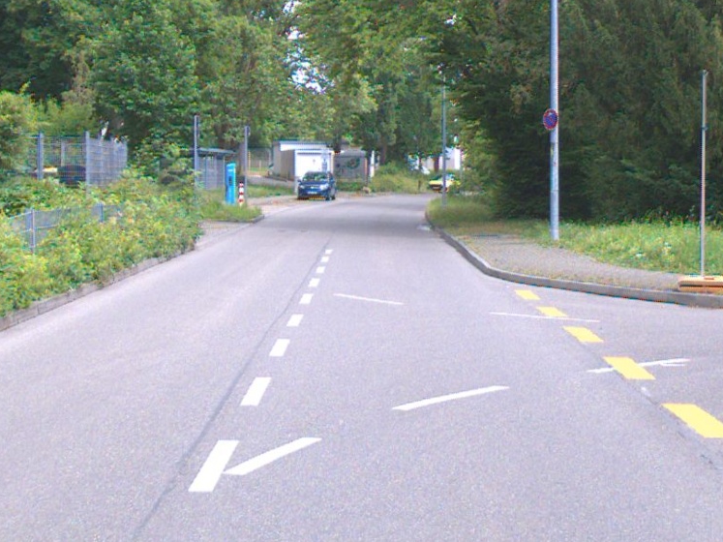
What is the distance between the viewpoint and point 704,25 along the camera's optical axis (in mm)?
33615

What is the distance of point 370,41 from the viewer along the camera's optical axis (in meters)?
44.3

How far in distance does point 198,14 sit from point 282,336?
5420 centimetres

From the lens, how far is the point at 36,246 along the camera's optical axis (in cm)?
1928

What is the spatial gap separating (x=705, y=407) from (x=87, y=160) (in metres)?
38.8

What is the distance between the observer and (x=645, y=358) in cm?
1419

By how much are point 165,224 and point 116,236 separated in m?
6.01

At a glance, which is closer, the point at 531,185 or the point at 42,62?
the point at 531,185

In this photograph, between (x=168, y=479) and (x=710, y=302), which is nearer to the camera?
(x=168, y=479)

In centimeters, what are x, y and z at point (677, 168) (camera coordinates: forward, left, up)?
(3473, -707, 218)

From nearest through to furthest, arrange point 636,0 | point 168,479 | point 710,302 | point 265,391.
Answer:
point 168,479, point 265,391, point 710,302, point 636,0

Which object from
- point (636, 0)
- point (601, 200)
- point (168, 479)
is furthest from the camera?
point (601, 200)

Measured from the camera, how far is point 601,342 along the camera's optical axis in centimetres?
1583

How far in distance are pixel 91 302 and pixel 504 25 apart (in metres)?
32.1

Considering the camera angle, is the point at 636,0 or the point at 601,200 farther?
the point at 601,200

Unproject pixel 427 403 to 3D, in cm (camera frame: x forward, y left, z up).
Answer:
(1096, -46, -88)

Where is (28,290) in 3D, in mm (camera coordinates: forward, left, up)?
(16638, 3501, -190)

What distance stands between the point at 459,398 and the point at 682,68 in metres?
24.7

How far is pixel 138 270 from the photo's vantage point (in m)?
24.2

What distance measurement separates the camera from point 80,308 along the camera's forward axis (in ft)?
60.4

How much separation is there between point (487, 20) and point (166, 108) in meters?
13.9

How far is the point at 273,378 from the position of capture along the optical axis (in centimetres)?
1208

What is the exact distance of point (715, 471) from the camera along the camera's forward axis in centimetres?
855
